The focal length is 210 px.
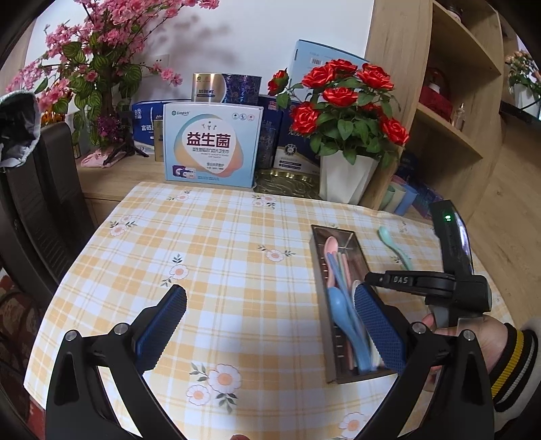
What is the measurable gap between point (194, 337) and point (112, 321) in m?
0.124

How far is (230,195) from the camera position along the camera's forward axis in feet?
1.663

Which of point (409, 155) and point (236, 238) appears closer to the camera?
point (236, 238)

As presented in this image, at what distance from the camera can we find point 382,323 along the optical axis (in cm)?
7.6

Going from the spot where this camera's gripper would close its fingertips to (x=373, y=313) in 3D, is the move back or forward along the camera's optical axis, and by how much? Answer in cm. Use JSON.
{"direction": "back", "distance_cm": 4.5}

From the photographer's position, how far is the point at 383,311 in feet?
0.261

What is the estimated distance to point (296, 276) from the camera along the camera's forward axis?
1.112 ft

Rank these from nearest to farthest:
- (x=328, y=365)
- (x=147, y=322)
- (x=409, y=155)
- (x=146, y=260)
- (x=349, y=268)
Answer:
(x=147, y=322)
(x=328, y=365)
(x=146, y=260)
(x=349, y=268)
(x=409, y=155)

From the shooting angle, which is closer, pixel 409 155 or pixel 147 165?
pixel 147 165

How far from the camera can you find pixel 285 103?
0.420 meters

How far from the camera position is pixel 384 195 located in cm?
51.9

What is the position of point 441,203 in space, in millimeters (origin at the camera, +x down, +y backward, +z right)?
(-22, -160, 179)

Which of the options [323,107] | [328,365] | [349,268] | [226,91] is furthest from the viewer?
[226,91]

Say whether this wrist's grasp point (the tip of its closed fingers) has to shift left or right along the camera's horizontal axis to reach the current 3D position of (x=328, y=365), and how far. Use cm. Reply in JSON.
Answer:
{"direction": "right", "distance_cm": 7.3}

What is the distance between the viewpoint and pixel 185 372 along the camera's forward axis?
0.184 metres

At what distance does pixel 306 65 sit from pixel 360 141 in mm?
385

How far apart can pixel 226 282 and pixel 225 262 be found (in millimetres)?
41

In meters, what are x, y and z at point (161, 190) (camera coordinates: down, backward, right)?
(-0.089, -0.479, -0.277)

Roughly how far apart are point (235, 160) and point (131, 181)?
0.353 m

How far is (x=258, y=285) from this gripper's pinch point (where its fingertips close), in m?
0.191

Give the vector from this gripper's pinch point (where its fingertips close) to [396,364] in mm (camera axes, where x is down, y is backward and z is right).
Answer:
(20, 74, 51)

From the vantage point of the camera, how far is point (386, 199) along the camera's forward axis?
1.846 feet

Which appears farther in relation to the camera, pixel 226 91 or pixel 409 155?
pixel 409 155

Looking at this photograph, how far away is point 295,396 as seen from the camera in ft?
0.599

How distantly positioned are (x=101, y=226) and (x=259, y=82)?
1.868ft

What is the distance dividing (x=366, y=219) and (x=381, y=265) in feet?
0.532

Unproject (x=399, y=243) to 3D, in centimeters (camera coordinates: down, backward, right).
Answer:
(5.0, -47.0, 34.2)
